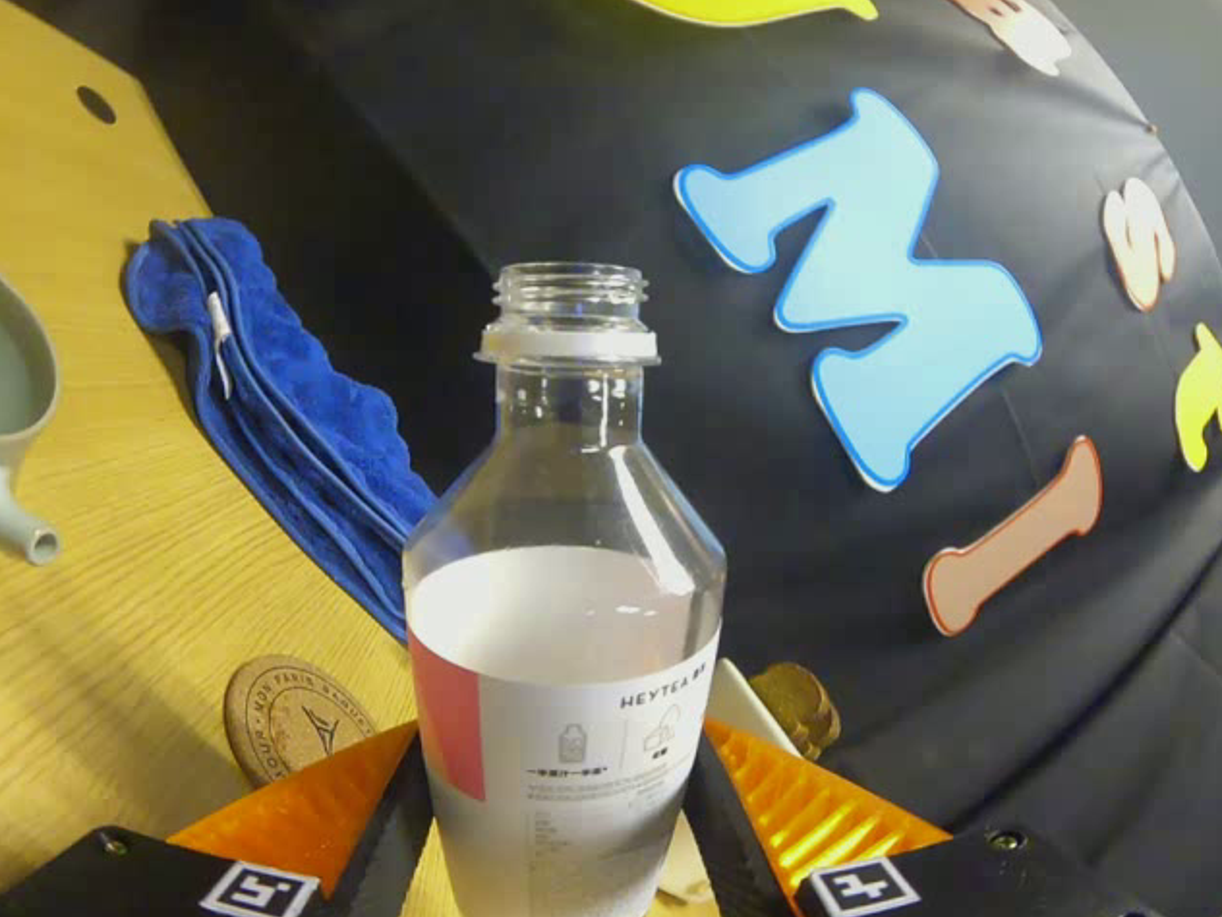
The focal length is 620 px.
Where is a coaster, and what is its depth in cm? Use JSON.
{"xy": [296, 716], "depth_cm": 21.2}
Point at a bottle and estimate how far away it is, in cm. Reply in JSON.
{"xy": [563, 556], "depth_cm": 9.3}
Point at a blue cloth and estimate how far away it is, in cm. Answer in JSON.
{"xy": [296, 426], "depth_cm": 33.0}
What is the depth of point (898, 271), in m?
0.498
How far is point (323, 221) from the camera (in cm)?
49.1
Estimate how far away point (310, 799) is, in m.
0.094
